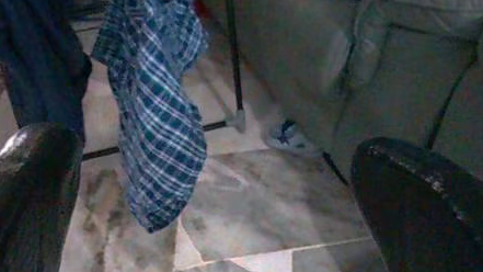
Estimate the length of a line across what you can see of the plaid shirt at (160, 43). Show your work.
Real span ≈ 15.4 cm
Endpoints: (99, 38), (203, 47)
Span in pixels = √((203 - 99)² + (47 - 38)²) = 104 px
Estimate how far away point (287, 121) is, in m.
1.19
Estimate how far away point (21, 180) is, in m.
0.07
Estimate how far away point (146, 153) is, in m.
0.58
